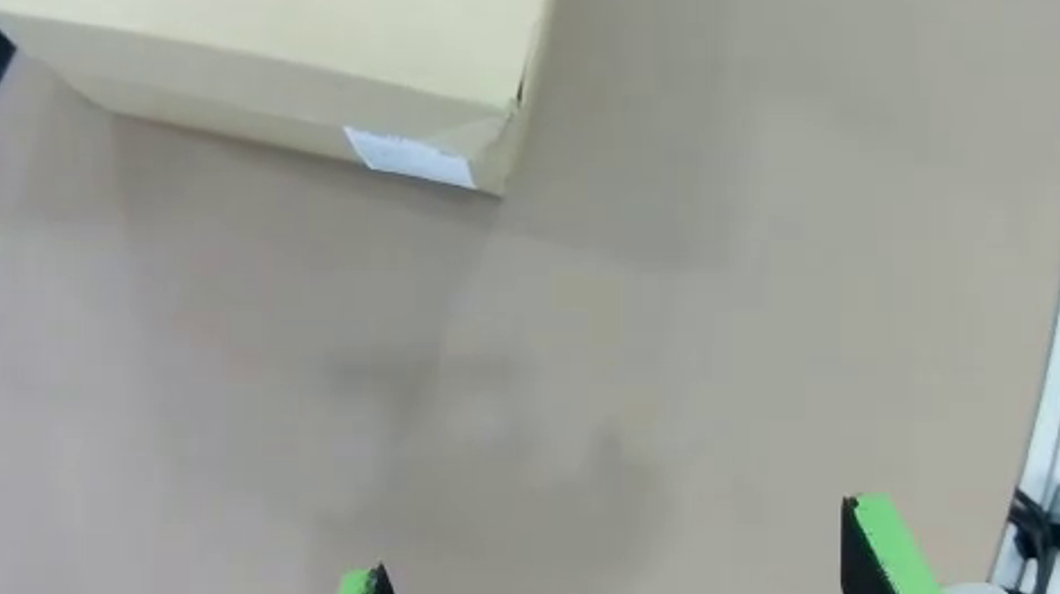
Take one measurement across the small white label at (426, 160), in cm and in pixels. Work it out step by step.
Real size ≈ 5.4 cm
Opposite edges: (350, 145), (468, 169)
Size in pixels = √((468 − 350)² + (169 − 145)²) = 120 px
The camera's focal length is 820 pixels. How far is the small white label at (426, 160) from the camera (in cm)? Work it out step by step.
Distance = focal length × real size / size in pixels = 820 × 5.4 / 120 = 36.9 cm
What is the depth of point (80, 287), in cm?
36.3
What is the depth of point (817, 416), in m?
0.39
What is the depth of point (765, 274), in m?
0.40
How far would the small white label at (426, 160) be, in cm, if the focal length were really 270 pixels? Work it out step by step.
Distance = focal length × real size / size in pixels = 270 × 5.4 / 120 = 12.2 cm
